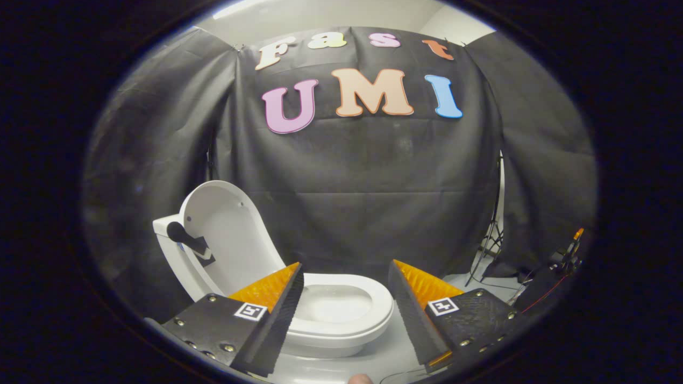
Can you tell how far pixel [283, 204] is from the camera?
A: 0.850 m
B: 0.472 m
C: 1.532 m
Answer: A: 0.850 m
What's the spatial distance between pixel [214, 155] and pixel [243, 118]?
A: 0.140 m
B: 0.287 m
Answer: B: 0.287 m
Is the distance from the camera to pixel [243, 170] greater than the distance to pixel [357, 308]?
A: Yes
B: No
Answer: A: Yes
